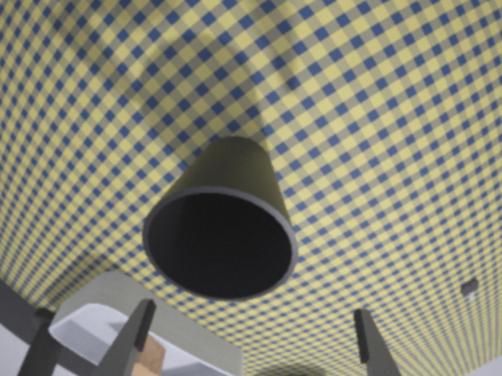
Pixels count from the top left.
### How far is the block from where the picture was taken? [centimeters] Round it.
31 cm

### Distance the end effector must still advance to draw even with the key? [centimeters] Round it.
11 cm

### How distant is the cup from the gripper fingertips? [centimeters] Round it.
8 cm

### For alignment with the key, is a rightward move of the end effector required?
Yes

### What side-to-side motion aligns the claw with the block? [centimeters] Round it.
Left 16 cm

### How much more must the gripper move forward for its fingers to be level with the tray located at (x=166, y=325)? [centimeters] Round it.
7 cm

